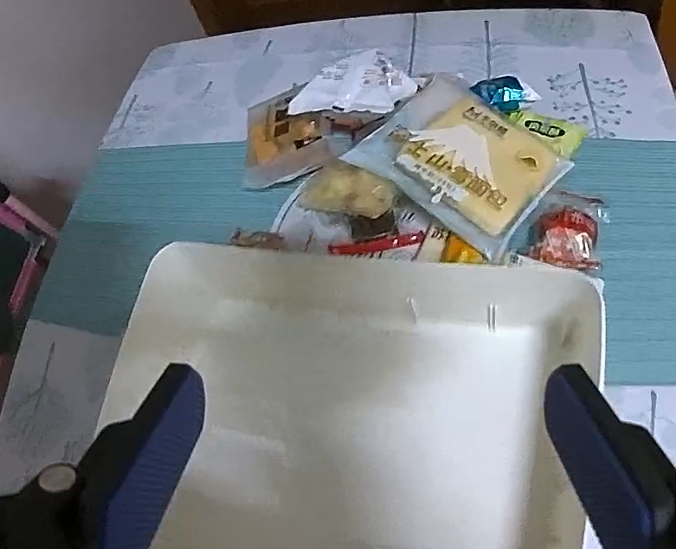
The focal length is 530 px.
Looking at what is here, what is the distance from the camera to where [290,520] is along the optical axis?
0.358m

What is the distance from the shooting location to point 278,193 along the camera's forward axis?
500 mm

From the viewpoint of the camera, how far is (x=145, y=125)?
608 millimetres

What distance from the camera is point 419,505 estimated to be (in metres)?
0.341

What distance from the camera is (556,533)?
11.43 inches

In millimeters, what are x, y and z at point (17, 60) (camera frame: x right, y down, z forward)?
(-733, -461, 962)

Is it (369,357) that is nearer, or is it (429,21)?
(369,357)

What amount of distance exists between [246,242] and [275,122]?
11.6cm

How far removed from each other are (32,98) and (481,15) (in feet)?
3.305

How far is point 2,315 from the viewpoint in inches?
5.28

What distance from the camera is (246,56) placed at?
0.618 meters

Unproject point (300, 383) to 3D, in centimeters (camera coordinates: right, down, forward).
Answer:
(-2.9, 8.5, 40.5)

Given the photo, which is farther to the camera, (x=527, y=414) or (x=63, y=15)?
(x=63, y=15)

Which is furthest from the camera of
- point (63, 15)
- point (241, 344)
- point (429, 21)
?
point (63, 15)

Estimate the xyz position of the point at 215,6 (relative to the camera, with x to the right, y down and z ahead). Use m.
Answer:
(-0.417, -0.868, 1.544)

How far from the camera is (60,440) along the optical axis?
441 millimetres

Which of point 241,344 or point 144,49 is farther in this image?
point 144,49

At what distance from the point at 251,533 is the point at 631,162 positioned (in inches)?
17.38

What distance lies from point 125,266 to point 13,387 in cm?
18.9

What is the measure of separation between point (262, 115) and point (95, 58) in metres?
0.975

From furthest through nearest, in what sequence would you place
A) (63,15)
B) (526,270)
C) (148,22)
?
(148,22) > (63,15) > (526,270)

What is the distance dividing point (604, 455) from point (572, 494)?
0.240 metres

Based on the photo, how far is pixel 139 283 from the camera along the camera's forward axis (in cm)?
49.7
